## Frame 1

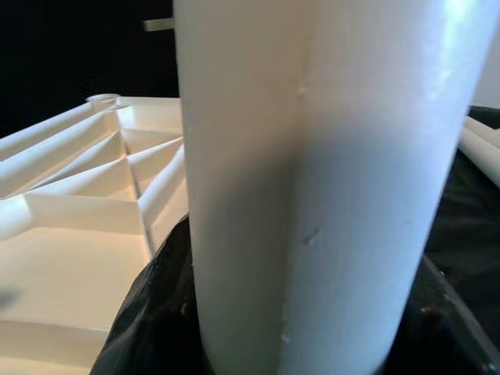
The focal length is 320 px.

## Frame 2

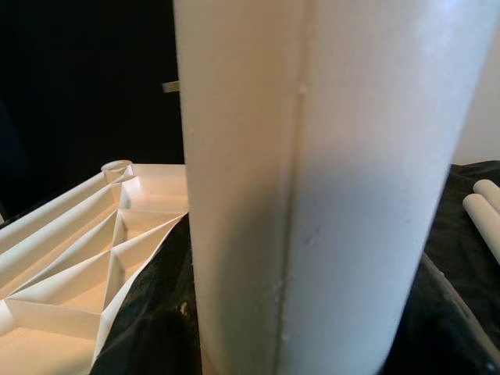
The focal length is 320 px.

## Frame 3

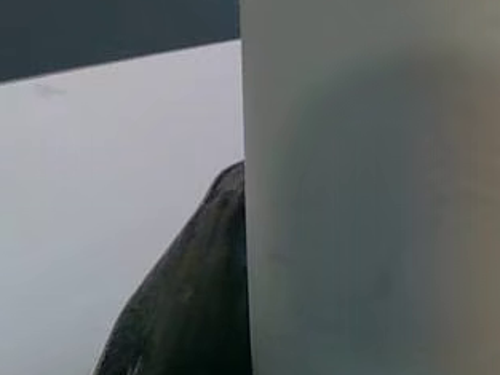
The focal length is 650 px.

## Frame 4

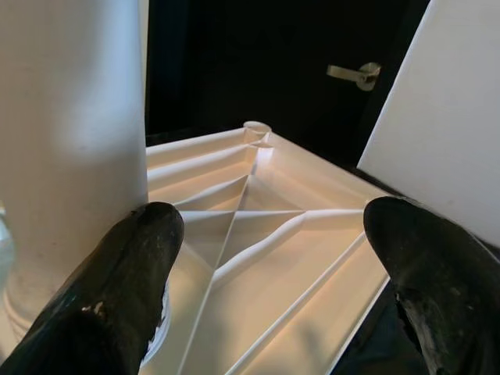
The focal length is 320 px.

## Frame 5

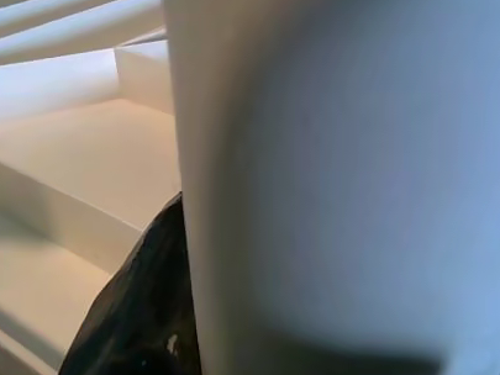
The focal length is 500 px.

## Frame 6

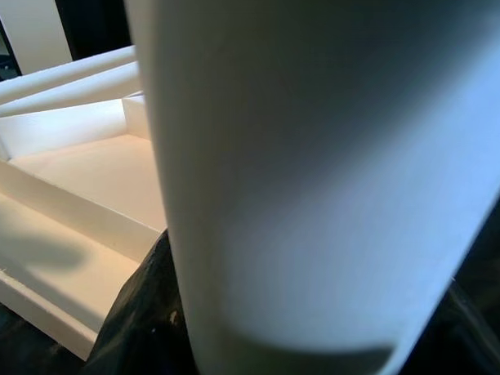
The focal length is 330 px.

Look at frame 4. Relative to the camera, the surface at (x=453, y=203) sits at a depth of 57.8 cm.
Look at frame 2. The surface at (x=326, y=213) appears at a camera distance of 5.2 cm.
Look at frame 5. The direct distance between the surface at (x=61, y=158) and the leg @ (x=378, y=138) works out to 22.4 cm.
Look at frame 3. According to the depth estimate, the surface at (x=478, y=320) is 5.5 cm from the camera.
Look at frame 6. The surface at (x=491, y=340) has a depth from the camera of 5.7 cm.
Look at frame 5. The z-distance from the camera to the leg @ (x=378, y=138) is 4.8 cm.
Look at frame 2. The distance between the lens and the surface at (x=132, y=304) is 6.1 cm.
